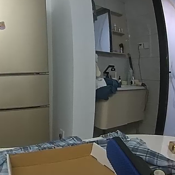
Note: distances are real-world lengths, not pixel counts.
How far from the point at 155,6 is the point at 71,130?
6.232ft

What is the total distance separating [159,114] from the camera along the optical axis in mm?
2064

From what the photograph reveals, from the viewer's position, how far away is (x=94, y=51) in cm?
154.3

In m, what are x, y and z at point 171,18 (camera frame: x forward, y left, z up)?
(1.838, -1.137, 0.839)

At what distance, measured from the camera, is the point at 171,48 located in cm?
190.0

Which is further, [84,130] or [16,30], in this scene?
[84,130]

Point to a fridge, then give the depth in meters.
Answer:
(13, 61), 1.065 meters

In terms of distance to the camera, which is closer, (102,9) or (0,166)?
(0,166)

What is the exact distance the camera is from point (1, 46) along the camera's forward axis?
1.009m

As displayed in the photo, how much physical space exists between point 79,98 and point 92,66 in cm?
31.8

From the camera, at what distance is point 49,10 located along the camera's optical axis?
1.726 meters

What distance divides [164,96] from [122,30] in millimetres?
1065

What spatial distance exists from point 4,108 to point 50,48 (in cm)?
93.0

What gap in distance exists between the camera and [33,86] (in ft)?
3.815

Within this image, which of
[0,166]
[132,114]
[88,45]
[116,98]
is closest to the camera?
[0,166]

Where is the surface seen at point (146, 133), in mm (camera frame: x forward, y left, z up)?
(2208, -866, -621)

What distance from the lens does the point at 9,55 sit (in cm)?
104.6

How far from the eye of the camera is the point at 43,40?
3.861 feet
